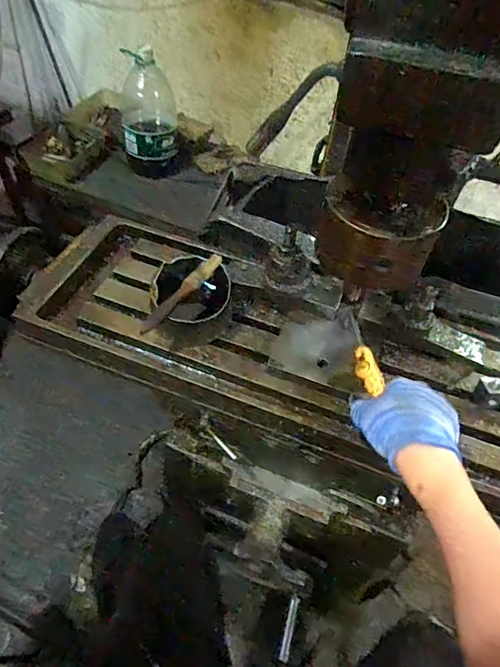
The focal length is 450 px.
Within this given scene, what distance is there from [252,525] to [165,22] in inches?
67.33

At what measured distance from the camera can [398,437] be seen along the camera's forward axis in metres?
0.426

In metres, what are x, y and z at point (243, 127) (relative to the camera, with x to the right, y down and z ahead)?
(-0.024, -0.774, 1.695)

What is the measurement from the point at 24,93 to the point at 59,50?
0.753ft

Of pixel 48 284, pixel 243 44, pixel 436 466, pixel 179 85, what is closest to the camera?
pixel 436 466

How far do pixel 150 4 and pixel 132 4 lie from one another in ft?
0.221

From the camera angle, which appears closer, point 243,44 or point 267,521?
point 267,521

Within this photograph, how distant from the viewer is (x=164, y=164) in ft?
4.986

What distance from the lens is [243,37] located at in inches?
59.24

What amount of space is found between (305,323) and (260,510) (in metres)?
0.283

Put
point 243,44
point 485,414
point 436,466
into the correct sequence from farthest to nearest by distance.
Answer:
1. point 243,44
2. point 485,414
3. point 436,466

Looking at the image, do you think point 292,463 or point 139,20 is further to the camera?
point 139,20

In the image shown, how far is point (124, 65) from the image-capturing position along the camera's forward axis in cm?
170.8

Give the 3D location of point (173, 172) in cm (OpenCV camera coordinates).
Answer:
(-26.1, -54.7, 153.3)

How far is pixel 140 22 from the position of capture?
1.619 meters

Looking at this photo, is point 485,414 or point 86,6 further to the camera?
point 86,6

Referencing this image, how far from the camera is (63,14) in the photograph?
1767 mm

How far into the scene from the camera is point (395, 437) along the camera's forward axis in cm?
42.9

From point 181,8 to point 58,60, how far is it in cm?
62.3

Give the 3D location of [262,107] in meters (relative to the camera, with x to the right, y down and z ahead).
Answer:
(0.044, -0.821, 1.636)

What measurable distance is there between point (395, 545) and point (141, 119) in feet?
4.548

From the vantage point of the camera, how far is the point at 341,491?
2.098ft

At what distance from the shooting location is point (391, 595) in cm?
64.8
